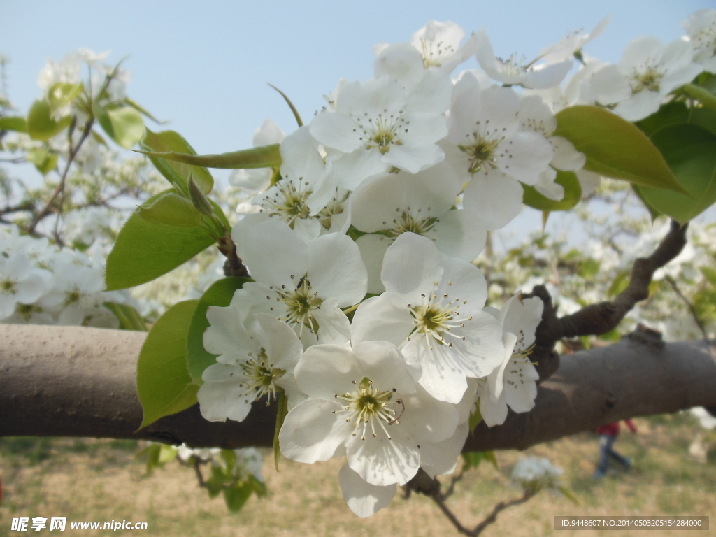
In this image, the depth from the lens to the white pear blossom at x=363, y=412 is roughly 11.8 centimetres.
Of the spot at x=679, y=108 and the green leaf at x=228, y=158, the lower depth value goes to the green leaf at x=228, y=158.
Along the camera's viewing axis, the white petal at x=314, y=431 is 11.7 centimetres out.
